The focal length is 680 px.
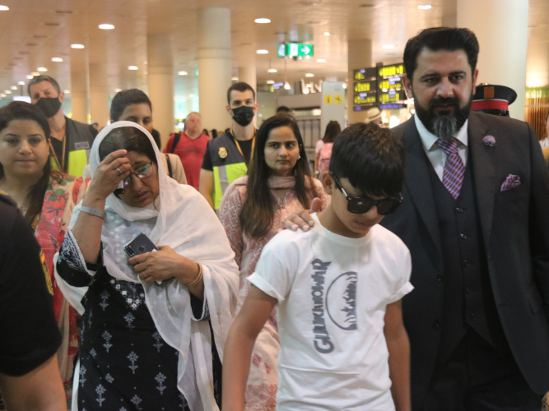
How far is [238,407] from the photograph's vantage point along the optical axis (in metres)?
1.94

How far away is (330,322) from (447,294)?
22.1 inches

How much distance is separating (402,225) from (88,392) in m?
1.40

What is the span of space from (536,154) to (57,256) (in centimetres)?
192

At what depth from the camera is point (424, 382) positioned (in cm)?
233

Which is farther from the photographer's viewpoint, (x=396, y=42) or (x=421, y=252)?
(x=396, y=42)

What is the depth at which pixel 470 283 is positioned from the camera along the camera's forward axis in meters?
2.35

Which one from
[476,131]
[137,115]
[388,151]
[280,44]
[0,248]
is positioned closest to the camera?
[0,248]

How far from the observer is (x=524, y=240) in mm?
2437

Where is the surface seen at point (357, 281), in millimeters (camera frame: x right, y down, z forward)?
(251, 230, 2051)

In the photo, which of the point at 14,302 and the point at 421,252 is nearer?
the point at 14,302

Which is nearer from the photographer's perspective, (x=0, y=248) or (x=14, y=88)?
(x=0, y=248)

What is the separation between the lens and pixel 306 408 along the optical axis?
1946mm

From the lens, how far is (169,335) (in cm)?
271

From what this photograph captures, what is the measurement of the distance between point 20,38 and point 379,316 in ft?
60.8

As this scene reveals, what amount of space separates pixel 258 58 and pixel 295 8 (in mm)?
10378

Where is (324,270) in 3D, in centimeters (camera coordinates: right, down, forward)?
(15, 20, 204)

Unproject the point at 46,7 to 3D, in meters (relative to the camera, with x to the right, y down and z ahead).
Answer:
(-4.69, -4.07, 14.03)

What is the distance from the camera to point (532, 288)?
2454 millimetres

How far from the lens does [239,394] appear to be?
1956 millimetres

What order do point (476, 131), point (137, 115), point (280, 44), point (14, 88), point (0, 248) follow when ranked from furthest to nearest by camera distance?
point (14, 88)
point (280, 44)
point (137, 115)
point (476, 131)
point (0, 248)

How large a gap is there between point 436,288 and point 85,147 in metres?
3.27

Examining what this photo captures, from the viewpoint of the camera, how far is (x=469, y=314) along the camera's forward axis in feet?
7.69
